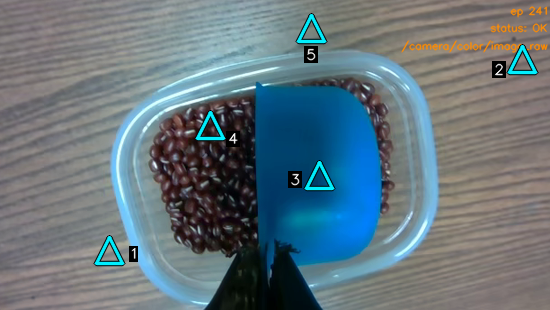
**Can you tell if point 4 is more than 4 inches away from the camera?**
Yep

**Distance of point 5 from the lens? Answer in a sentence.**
It's roughly 8.0 inches from the lens.

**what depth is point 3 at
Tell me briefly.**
4.5 inches.

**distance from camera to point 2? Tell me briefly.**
8.7 inches, roughly.

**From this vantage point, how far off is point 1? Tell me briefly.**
Maybe 8.5 inches.

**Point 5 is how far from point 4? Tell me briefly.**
Estimated: 4.1 inches.

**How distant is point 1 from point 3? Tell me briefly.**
Looks like 7.3 inches.

